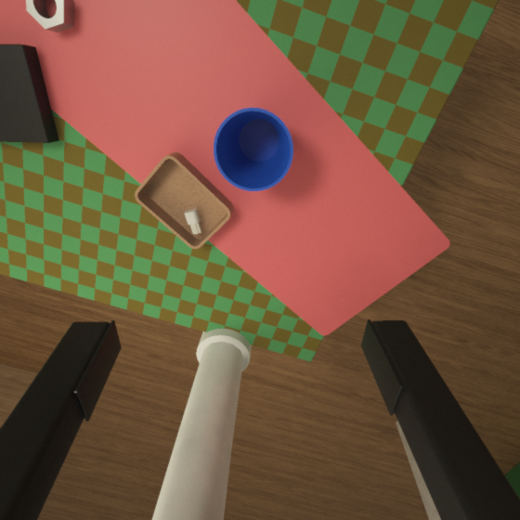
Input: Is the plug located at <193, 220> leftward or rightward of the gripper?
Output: left
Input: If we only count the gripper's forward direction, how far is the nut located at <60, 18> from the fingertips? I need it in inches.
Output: 13
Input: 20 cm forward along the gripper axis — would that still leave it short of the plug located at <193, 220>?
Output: Yes.
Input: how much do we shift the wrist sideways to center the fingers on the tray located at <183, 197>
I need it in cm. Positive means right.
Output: -8
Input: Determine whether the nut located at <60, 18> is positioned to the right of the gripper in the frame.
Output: No.
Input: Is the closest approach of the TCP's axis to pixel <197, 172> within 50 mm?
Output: No.
